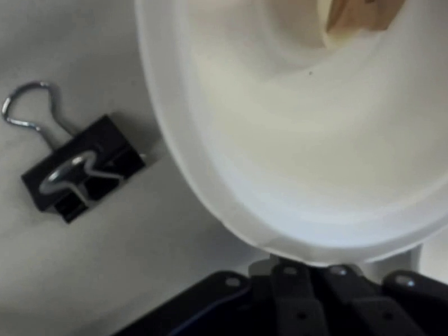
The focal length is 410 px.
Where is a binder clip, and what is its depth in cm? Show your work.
Location: (89, 164)
Opposite edges: (16, 88), (102, 198)
Size in the image = sqrt((102 - 16)**2 + (198 - 88)**2) = 140 px
Real size ~ 4.0 cm
Depth = focal length * real size / size in the image = 410 * 4.0 / 140 = 11.7 cm
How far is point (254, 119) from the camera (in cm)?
13.7
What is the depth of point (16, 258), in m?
0.139
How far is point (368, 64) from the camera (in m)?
0.150
